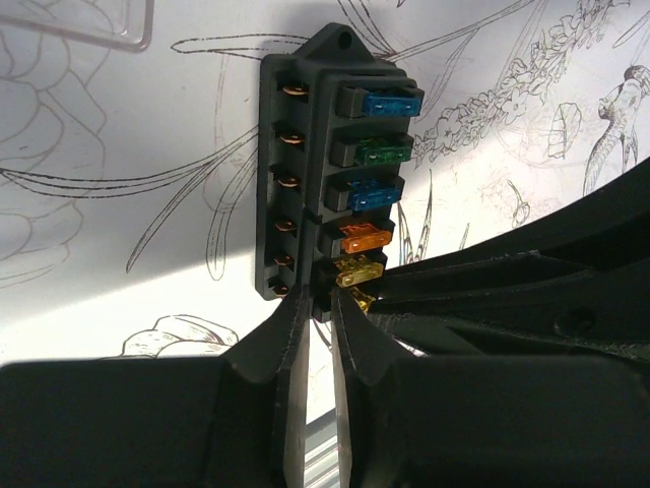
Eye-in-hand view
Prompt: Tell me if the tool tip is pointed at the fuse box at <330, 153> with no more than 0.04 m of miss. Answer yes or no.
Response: No.

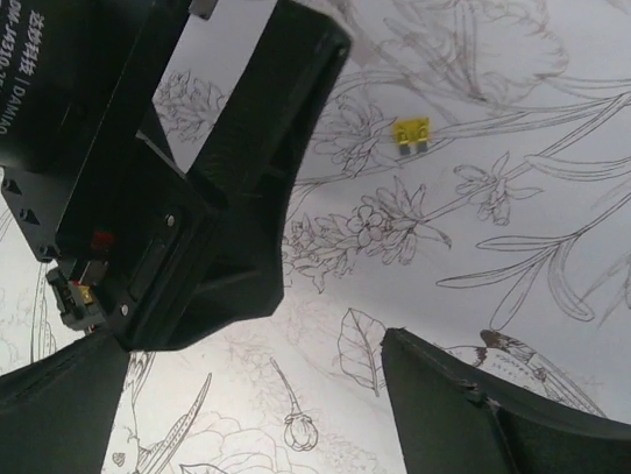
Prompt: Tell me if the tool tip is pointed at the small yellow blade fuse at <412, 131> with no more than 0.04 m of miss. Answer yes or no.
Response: No.

